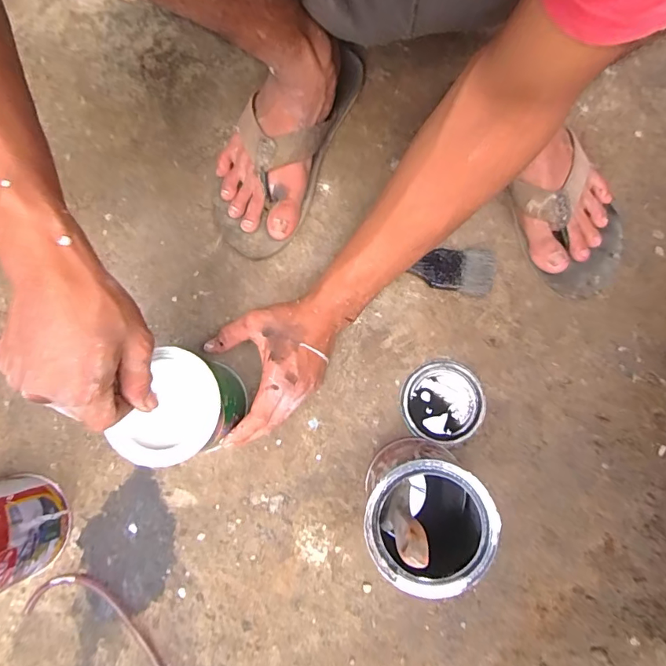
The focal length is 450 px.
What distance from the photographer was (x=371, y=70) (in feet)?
1.870

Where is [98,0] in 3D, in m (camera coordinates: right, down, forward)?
(-0.315, -0.447, 0.598)

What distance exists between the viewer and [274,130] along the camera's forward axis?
0.489m

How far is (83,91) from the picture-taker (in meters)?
0.570

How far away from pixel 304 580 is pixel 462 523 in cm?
17.6

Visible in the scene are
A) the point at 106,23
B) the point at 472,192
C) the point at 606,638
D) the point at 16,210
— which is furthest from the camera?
the point at 106,23

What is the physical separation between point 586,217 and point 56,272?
1.708ft

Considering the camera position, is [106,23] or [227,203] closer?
[227,203]

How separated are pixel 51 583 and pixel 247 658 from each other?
0.218 metres

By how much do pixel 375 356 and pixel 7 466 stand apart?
423 millimetres

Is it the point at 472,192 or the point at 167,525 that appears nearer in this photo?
the point at 472,192

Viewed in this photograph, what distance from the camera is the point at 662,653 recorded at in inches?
17.75

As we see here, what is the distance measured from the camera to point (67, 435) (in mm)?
493

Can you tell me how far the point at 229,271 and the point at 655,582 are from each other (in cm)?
57.4

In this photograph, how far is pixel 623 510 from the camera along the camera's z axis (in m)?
0.482

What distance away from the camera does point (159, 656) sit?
45.8cm

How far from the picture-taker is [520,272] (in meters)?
0.521

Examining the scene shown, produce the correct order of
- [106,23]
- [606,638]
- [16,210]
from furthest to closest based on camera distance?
1. [106,23]
2. [606,638]
3. [16,210]

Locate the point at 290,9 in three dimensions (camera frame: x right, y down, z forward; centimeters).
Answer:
(-3.7, -27.6, 38.0)

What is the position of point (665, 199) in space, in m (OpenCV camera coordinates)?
(0.406, -0.163, 0.543)

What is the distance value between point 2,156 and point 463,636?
0.570 m

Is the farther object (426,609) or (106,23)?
(106,23)

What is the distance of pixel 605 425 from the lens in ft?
1.619
